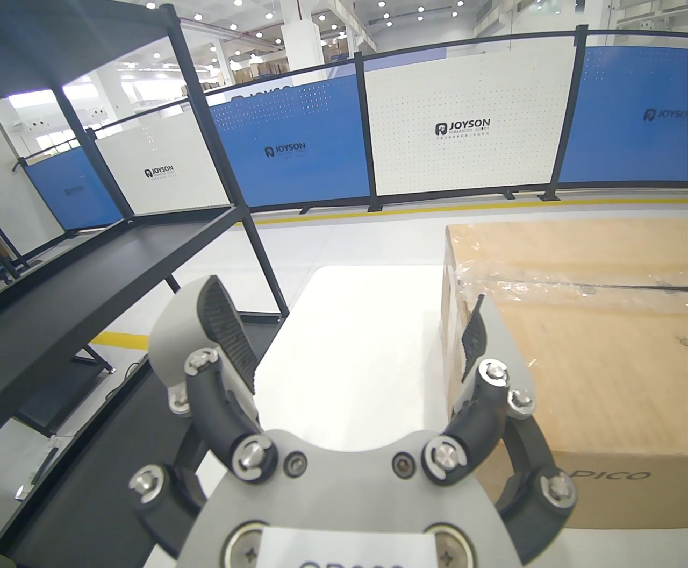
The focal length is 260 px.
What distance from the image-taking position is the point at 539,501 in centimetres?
5.7

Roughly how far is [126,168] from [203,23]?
3.016 meters

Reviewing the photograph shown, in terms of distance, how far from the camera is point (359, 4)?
3759mm

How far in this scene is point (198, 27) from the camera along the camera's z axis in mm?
3531

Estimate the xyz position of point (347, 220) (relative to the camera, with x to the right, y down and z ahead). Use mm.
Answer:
(-13, -557, 2238)

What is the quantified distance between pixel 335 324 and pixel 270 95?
7.294ft

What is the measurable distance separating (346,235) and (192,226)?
1.527m

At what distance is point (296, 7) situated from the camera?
3033 mm

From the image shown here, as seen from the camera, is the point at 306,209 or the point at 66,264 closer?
the point at 66,264

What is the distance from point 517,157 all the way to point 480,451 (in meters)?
2.524

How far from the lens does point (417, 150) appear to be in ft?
6.651

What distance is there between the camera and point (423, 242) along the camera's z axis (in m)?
1.775

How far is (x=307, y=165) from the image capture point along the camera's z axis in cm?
220.6

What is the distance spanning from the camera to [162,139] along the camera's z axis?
2.201 metres

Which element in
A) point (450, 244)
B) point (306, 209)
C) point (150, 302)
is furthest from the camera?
point (306, 209)

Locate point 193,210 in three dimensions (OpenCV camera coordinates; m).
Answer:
(-0.362, -0.170, 0.582)

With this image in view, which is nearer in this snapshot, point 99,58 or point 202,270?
point 99,58

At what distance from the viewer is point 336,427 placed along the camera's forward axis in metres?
0.291

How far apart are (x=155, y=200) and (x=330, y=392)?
3.155 metres

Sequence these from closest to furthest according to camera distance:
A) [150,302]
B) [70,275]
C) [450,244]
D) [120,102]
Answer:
[450,244], [70,275], [150,302], [120,102]

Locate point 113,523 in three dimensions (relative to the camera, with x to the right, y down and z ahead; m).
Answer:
(-0.412, 0.417, 0.396)

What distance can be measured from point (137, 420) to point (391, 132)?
221.4 centimetres

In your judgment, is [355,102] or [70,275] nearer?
[70,275]
